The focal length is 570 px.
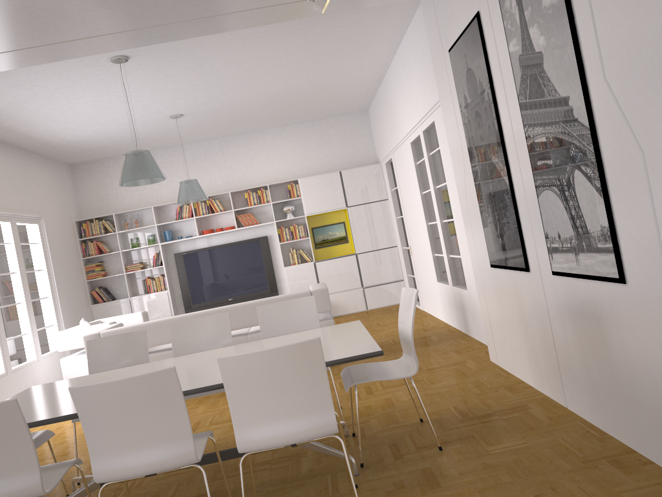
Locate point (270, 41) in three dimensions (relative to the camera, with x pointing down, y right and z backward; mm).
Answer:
(-2045, -633, -6005)

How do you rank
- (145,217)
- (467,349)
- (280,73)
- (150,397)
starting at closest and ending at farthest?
(150,397) < (467,349) < (280,73) < (145,217)

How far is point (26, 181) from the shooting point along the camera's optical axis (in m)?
8.28

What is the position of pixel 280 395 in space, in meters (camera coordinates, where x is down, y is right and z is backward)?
(0.72, -0.23, -2.62)

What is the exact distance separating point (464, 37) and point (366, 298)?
6.33m

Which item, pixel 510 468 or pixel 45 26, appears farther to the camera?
pixel 45 26

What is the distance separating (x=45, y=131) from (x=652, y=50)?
296 inches

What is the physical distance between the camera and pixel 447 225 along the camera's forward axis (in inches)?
258

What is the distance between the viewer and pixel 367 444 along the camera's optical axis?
3698mm

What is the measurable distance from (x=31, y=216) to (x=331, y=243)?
4.78 meters

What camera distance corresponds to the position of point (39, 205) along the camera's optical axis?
856cm

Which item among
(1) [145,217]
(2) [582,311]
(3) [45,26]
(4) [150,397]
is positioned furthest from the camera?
(1) [145,217]

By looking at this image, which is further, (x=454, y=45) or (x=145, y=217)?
(x=145, y=217)

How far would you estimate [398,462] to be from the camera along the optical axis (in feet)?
10.9

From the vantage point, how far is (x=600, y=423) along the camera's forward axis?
127 inches

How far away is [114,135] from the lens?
28.4 ft

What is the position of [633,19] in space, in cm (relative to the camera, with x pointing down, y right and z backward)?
(-86, 120, -227)

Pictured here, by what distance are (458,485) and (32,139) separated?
746 centimetres

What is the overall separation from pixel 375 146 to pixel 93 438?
8.33 meters

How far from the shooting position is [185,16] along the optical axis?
460cm

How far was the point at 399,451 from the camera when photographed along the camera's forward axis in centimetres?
349

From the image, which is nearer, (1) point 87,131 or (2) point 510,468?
(2) point 510,468

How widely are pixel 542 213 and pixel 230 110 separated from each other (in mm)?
6033
